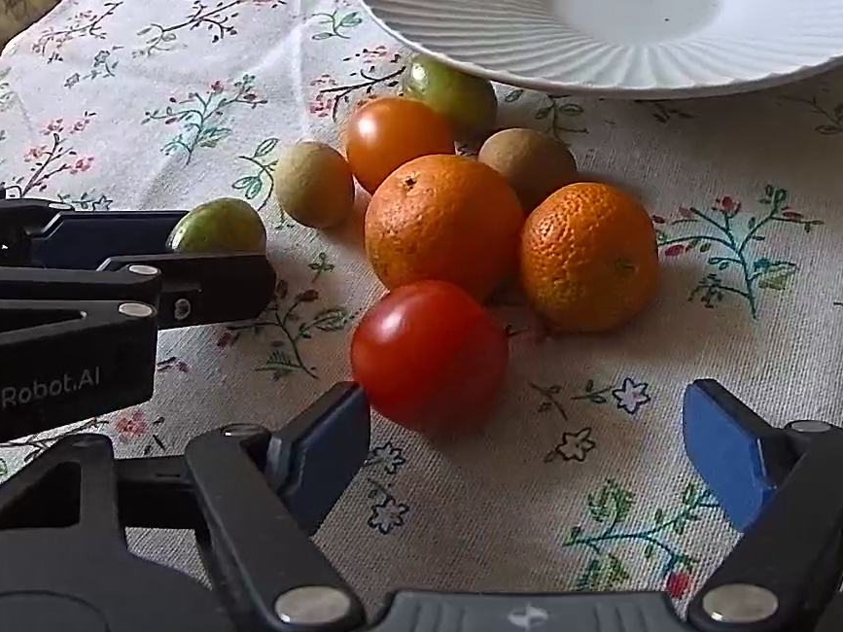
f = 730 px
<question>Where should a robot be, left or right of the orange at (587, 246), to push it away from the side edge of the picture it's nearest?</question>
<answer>right</answer>
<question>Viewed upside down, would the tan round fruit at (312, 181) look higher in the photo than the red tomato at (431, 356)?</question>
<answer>no</answer>
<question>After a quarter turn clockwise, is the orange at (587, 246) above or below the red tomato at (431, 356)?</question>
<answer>below</answer>
